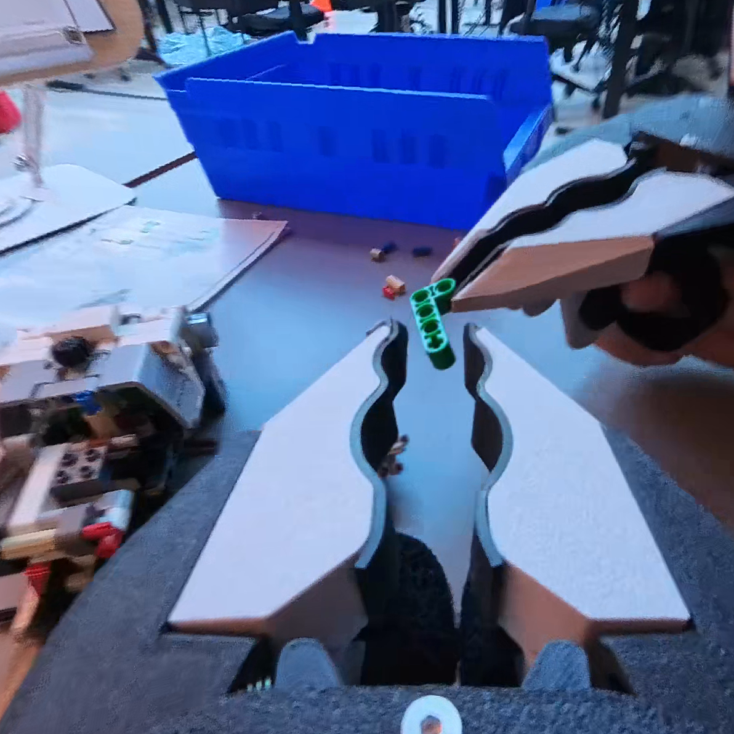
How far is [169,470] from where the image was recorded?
0.721ft

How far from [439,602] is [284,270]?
279 millimetres

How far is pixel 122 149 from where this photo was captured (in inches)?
25.18

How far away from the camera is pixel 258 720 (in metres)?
0.05

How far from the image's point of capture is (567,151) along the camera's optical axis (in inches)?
7.52

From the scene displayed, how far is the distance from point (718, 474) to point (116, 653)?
239mm

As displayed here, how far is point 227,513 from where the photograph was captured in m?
0.08

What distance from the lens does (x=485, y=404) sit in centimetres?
10.2

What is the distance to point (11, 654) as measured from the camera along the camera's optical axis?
0.656ft

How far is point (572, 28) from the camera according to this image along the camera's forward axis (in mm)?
2635

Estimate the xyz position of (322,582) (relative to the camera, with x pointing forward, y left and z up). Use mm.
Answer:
(68, 5, -30)

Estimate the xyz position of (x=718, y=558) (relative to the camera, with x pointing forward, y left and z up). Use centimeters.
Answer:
(6.3, -5.1, -2.8)

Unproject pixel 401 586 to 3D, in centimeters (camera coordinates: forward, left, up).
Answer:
(18.1, -1.5, -8.2)

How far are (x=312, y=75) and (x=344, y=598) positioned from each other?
24.61 inches

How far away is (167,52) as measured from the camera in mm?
2846
